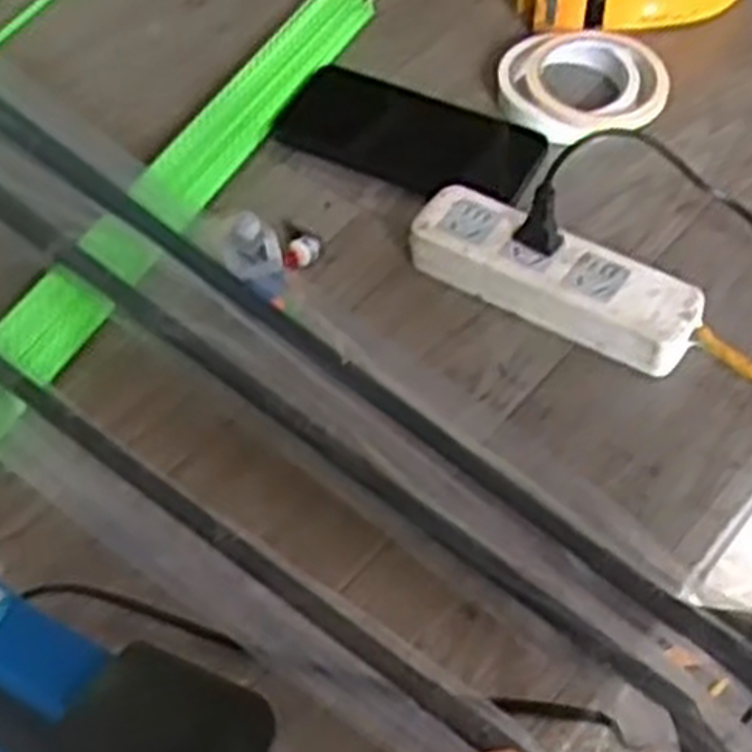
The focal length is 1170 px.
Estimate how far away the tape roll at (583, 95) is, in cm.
76.0
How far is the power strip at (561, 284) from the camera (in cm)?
66.1
